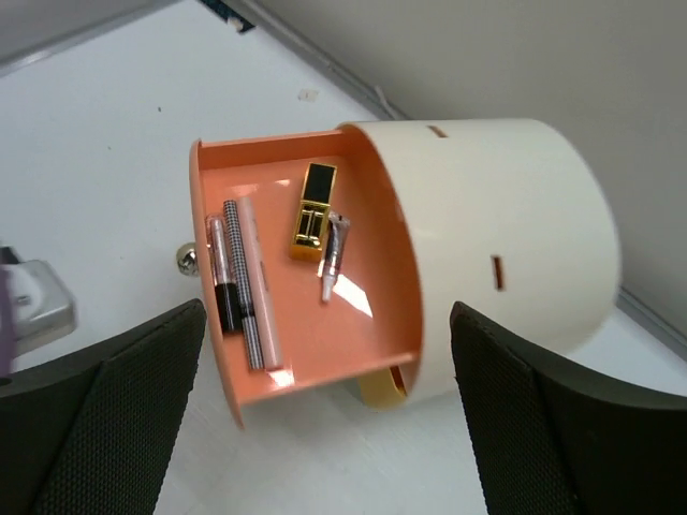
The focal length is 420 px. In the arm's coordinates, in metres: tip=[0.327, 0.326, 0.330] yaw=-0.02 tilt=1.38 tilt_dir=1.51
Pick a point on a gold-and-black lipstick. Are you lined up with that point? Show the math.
Gold-and-black lipstick: pixel (311, 211)
Spot straight below the gripper: (294, 382)
Offset right in the image ≈ 0.005 m
Offset up in the image ≈ 0.121 m
Image right, in the arm's axes = (cos(yaw), sin(yaw)) = (cos(-0.02), sin(-0.02)) = (1.000, -0.020)
Image up, in the arm's axes = (-sin(yaw), cos(yaw)) = (0.020, 1.000)
Move = offset right × image right + offset up × image up = 0.005 × (1.000, -0.020) + 0.121 × (0.020, 1.000) = (0.007, 0.121) m
New position = tip + move = (0.327, 0.326) + (0.007, 0.121) = (0.334, 0.447) m
Distance to move = √(0.007² + 0.121²) = 0.121 m
Lined up (within 0.02 m)? 0.121 ≥ 0.02, so no
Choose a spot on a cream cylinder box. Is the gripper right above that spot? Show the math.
Cream cylinder box: pixel (505, 236)
Spot straight below the gripper: (294, 382)
Offset right in the image ≈ 0.126 m
Offset up in the image ≈ 0.088 m
Image right, in the arm's axes = (cos(yaw), sin(yaw)) = (cos(-0.02), sin(-0.02)) = (1.000, -0.020)
Image up, in the arm's axes = (-sin(yaw), cos(yaw)) = (0.020, 1.000)
Move = offset right × image right + offset up × image up = 0.126 × (1.000, -0.020) + 0.088 × (0.020, 1.000) = (0.128, 0.085) m
New position = tip + move = (0.327, 0.326) + (0.128, 0.085) = (0.455, 0.411) m
Distance to move = √(0.128² + 0.085²) = 0.154 m
Lined up (within 0.02 m)? 0.154 ≥ 0.02, so no
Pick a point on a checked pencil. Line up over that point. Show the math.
Checked pencil: pixel (245, 290)
Spot straight below the gripper: (294, 382)
Offset right in the image ≈ -0.036 m
Offset up in the image ≈ 0.063 m
Image right, in the arm's axes = (cos(yaw), sin(yaw)) = (cos(-0.02), sin(-0.02)) = (1.000, -0.020)
Image up, in the arm's axes = (-sin(yaw), cos(yaw)) = (0.020, 1.000)
Move = offset right × image right + offset up × image up = -0.036 × (1.000, -0.020) + 0.063 × (0.020, 1.000) = (-0.035, 0.064) m
New position = tip + move = (0.327, 0.326) + (-0.035, 0.064) = (0.292, 0.390) m
Distance to move = √((-0.035)² + 0.064²) = 0.073 m
Already lined up (within 0.02 m)? 0.073 ≥ 0.02, so no
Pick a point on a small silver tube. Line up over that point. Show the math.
Small silver tube: pixel (334, 258)
Spot straight below the gripper: (294, 382)
Offset right in the image ≈ 0.024 m
Offset up in the image ≈ 0.093 m
Image right, in the arm's axes = (cos(yaw), sin(yaw)) = (cos(-0.02), sin(-0.02)) = (1.000, -0.020)
Image up, in the arm's axes = (-sin(yaw), cos(yaw)) = (0.020, 1.000)
Move = offset right × image right + offset up × image up = 0.024 × (1.000, -0.020) + 0.093 × (0.020, 1.000) = (0.026, 0.093) m
New position = tip + move = (0.327, 0.326) + (0.026, 0.093) = (0.353, 0.419) m
Distance to move = √(0.026² + 0.093²) = 0.097 m
Already lined up (within 0.02 m)? 0.097 ≥ 0.02, so no
